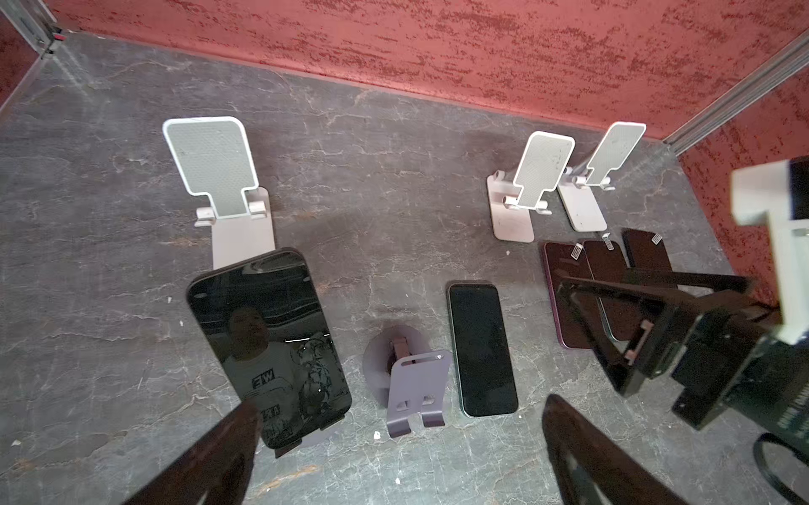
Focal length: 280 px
### If the robot picked up the white stand at [213, 167], would it need to carry it left or right to reach the flat phone?
Right

### Looking at the photo, should the gripper move up or down to increase its distance from the white stand at [213, 167]?
Down

### From the viewpoint of the camera, is the white stand at [213, 167] to the right or left of the empty purple stand at [418, 384]?
Left

